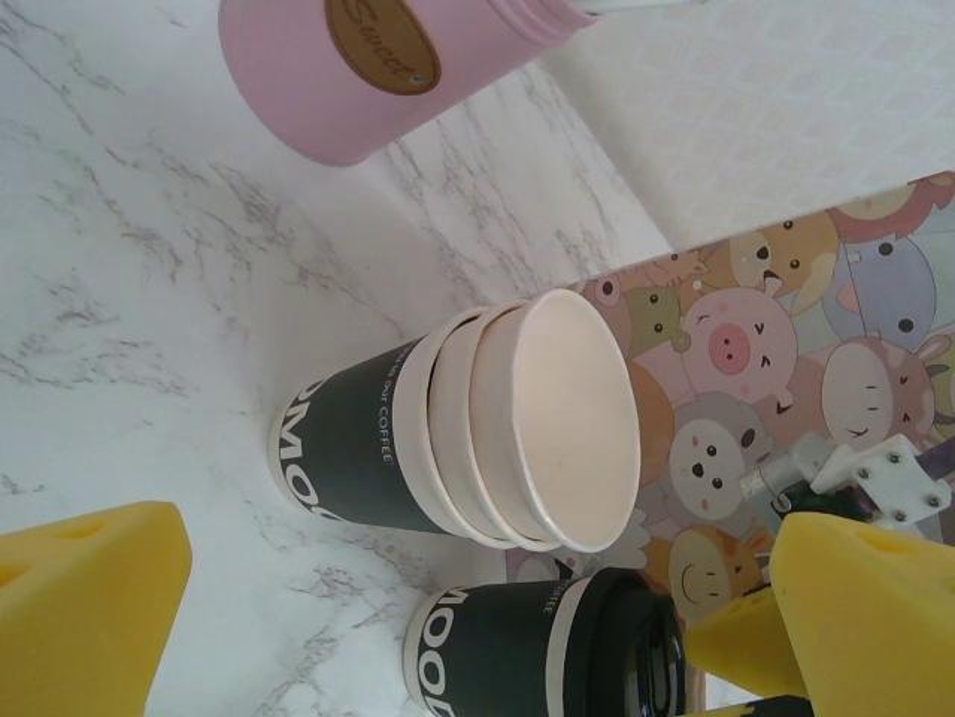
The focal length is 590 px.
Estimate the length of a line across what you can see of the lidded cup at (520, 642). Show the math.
True size ~ 13.5 cm
Edges: (405, 642), (682, 642)
Apparent size = 682 - 405 = 277 px
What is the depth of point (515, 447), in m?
0.163
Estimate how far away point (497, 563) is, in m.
0.368
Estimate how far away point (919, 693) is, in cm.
6.5
